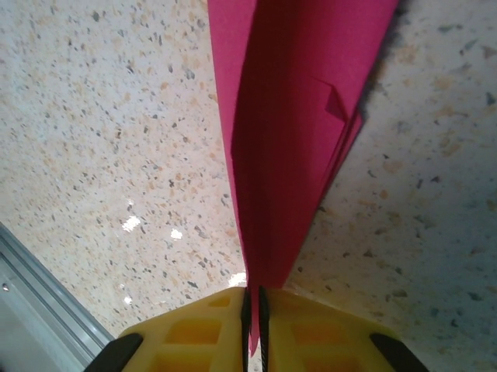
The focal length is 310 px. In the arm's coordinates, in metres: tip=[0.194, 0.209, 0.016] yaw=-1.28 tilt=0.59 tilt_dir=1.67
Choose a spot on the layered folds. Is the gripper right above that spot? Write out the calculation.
Layered folds: pixel (295, 116)
Spot straight below the gripper: (271, 283)
Offset right in the image ≈ 0.006 m
Offset up in the image ≈ 0.055 m
Image right, in the arm's axes = (cos(yaw), sin(yaw)) = (cos(-1.28), sin(-1.28)) = (0.287, -0.958)
Image up, in the arm's axes = (-sin(yaw), cos(yaw)) = (0.958, 0.287)
Move = offset right × image right + offset up × image up = 0.006 × (0.287, -0.958) + 0.055 × (0.958, 0.287) = (0.054, 0.010) m
Goal = tip + move = (0.194, 0.209) + (0.054, 0.010) = (0.248, 0.219) m
Distance to move = √(0.054² + 0.010²) = 0.055 m
Lined up (within 0.02 m)? 0.055 ≥ 0.02, so no
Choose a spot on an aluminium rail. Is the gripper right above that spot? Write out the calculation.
Aluminium rail: pixel (39, 297)
Spot straight below the gripper: (271, 283)
Offset right in the image ≈ -0.248 m
Offset up in the image ≈ -0.124 m
Image right, in the arm's axes = (cos(yaw), sin(yaw)) = (cos(-1.28), sin(-1.28)) = (0.287, -0.958)
Image up, in the arm's axes = (-sin(yaw), cos(yaw)) = (0.958, 0.287)
Move = offset right × image right + offset up × image up = -0.248 × (0.287, -0.958) + (-0.124) × (0.958, 0.287) = (-0.190, 0.202) m
Goal = tip + move = (0.194, 0.209) + (-0.190, 0.202) = (0.004, 0.411) m
Distance to move = √((-0.190)² + 0.202²) = 0.277 m
Lined up (within 0.02 m)? 0.277 ≥ 0.02, so no
